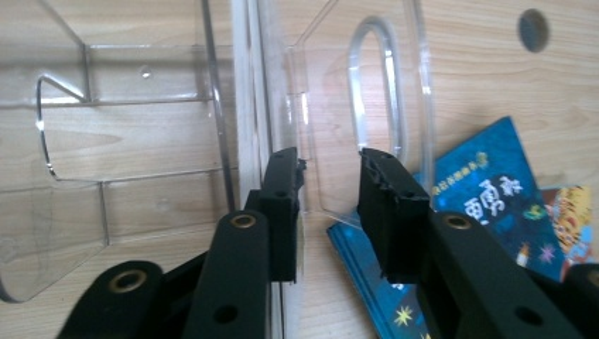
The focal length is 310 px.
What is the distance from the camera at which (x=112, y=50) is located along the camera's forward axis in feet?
0.731

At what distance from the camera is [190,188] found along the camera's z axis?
0.780 feet

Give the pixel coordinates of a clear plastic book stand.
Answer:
(140,140)

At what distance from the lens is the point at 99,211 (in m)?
0.220

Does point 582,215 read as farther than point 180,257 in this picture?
Yes

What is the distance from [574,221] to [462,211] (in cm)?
16.5

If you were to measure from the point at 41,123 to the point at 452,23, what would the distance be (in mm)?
370

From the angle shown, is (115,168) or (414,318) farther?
(414,318)

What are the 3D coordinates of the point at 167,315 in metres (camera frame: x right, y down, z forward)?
(-0.027, 0.029, 0.061)

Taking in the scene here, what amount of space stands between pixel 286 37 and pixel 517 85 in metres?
0.266

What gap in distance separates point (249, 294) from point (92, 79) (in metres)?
0.234

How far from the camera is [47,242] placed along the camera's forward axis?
0.691ft

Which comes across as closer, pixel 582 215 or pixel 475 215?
pixel 475 215

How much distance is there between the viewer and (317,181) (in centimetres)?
25.8

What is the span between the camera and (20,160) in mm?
207

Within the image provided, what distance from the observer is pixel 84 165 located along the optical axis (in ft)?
0.713

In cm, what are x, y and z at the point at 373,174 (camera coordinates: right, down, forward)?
(2.4, 0.2, 9.8)

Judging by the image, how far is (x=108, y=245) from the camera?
0.221 metres
